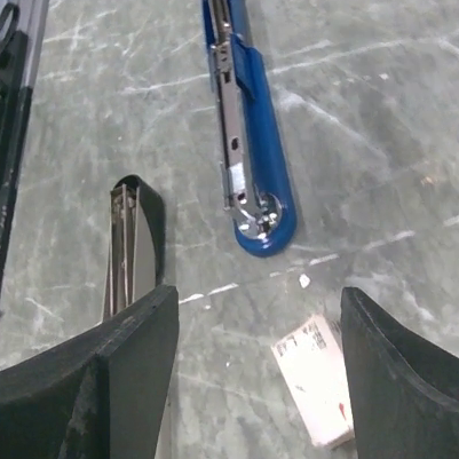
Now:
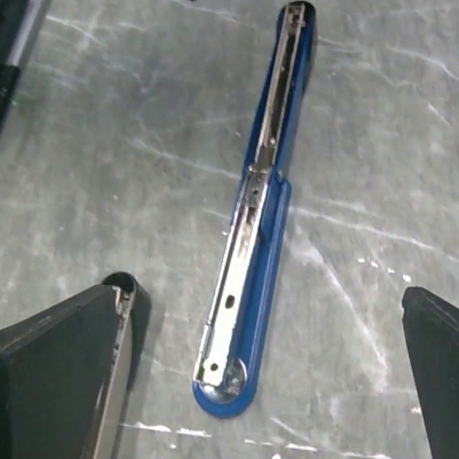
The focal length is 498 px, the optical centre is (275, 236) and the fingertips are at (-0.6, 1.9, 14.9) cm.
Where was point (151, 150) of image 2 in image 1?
[140, 90]
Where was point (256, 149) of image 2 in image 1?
[214, 31]
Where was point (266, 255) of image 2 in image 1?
[259, 116]
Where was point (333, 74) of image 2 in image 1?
out of view
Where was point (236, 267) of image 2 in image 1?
[230, 115]
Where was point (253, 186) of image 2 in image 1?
[221, 56]
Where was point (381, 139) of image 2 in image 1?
out of view
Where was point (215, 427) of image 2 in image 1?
[241, 275]
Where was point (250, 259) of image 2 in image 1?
[241, 109]
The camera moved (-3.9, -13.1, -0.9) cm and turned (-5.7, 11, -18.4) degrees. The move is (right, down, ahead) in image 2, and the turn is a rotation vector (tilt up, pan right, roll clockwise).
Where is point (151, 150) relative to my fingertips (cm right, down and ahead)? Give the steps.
In image 1: (140, 90)
Lens distortion: small
Corrected for the turn = (140, 90) rotated by (5.7, -11, 18.4) degrees = (93, -33)
Disparity in y = -33 - 150 = -183 px
Pixels from centre = -33 - 236 = -269 px
Depth = (focal length * move down - pixels from centre * move ahead) / disparity = (498 * (-13.1) - (-269) * (-0.9)) / (-183) = (-6523.8 - 242.1) / (-183) = -6765.9 / (-183) = 37.0 cm
Right of the camera = (x - centre x) * depth / focal length = (151 - 275) * 37.0 / 498 = -9.2 cm
Down from the camera = (y - centre y) * depth / focal length = (150 - 236) * 37.0 / 498 = -6.4 cm
From the fingertips = (right, down, depth) - fingertips = (-9.2, -6.4, 37.0) - (-0.6, 1.9, 14.9) = (-8.6, -8.3, 22.1) cm
Would the fingertips close on that exact spot? no
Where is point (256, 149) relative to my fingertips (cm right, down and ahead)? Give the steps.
In image 1: (214, 31)
Lens distortion: small
Corrected for the turn = (214, 31) rotated by (5.7, -11, 18.4) degrees = (193, -62)
Disparity in y = -62 - 149 = -211 px
Pixels from centre = -62 - 236 = -298 px
Depth = (focal length * move down - pixels from centre * move ahead) / disparity = (498 * (-13.1) - (-298) * (-0.9)) / (-211) = (-6523.8 - 268.2) / (-211) = -6792 / (-211) = 32.2 cm
Right of the camera = (x - centre x) * depth / focal length = (256 - 275) * 32.2 / 498 = -1.2 cm
Down from the camera = (y - centre y) * depth / focal length = (149 - 236) * 32.2 / 498 = -5.6 cm
From the fingertips = (right, down, depth) - fingertips = (-1.2, -5.6, 32.2) - (-0.6, 1.9, 14.9) = (-0.6, -7.5, 17.3) cm
Would the fingertips close on that exact spot? no
